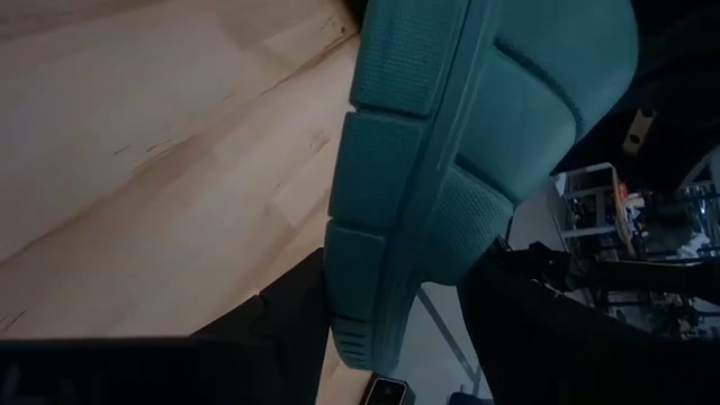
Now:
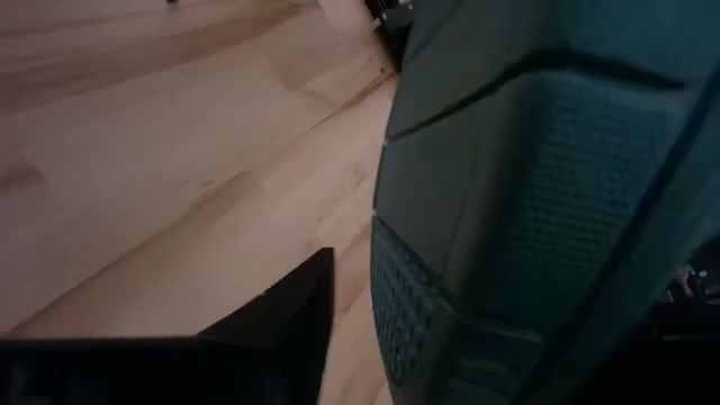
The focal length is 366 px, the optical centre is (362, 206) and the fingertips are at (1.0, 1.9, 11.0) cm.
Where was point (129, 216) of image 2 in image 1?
[63, 185]
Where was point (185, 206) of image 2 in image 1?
[127, 173]
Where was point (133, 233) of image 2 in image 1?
[68, 203]
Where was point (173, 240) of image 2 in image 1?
[116, 209]
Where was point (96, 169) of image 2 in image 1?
[18, 133]
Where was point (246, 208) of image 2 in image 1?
[198, 175]
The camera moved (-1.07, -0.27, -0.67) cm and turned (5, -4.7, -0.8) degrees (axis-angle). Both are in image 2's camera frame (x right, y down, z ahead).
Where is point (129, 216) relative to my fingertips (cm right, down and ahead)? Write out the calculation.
Same point in image 1: (63, 185)
Lens distortion: small, but the point shifts too little to triangulate reliably
Depth ≈ 27.7 cm
Right of the camera ≈ -17.8 cm
Down from the camera ≈ 0.8 cm
From the fingertips = (right, down, depth) - fingertips = (-17.8, 0.8, 27.7) - (1.0, 1.9, 11.0) = (-18.8, -1.1, 16.7) cm
Between the fingers? no
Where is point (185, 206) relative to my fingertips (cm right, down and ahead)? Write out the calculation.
Same point in image 1: (127, 173)
Lens distortion: small
Without the rotation = (127, 173) rotated by (-5, 4.7, 0.8) degrees = (168, 203)
Shift in x = 168 - 185 = -17 px
Pixels from centre = 168 - 362 = -194 px
Depth = (focal length · move right - pixels from centre · move ahead) / shift = (366 · (-1.07) - (-194) · (-0.67)) / (-17) = (-391.62 - 129.98) / (-17) = -521.6 / (-17) = 30.7 cm
Right of the camera ≈ -15.0 cm
Down from the camera ≈ 0.0 cm
From the fingertips = (right, down, depth) - fingertips = (-15.0, 0.0, 30.7) - (1.0, 1.9, 11.0) = (-16.0, -1.9, 19.7) cm
Between the fingers? no
